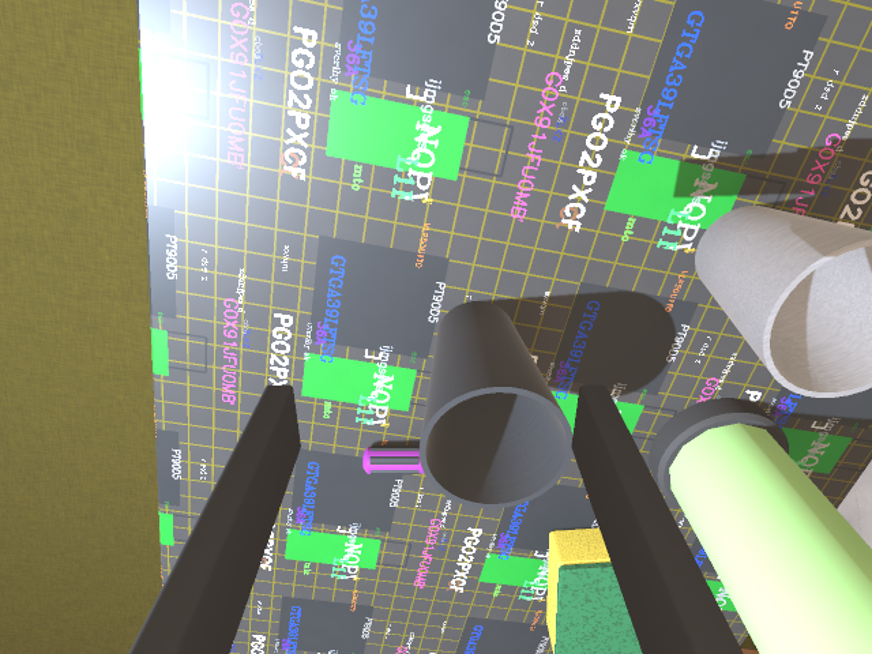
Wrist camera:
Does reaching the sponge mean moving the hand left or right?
right
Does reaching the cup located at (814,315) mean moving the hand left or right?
right
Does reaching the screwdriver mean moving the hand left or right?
left
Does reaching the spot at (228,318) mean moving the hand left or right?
left
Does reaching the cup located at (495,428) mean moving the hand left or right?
right
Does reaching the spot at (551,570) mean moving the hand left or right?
right
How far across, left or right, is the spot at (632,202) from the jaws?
right: 11 centimetres
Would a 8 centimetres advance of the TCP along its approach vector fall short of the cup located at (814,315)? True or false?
true
